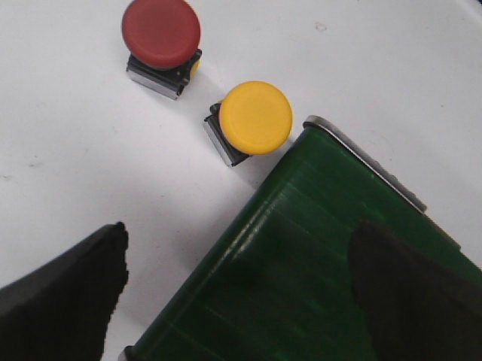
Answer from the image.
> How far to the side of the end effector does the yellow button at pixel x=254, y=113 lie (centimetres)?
0.9 right
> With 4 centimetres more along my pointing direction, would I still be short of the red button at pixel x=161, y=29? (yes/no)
Yes.
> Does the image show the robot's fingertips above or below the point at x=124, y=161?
Below.
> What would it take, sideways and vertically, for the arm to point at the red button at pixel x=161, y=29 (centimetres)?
3.8 left, then 7.0 up
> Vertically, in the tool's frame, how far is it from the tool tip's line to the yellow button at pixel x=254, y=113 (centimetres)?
3.0 up
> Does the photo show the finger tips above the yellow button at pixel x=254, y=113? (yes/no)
No.
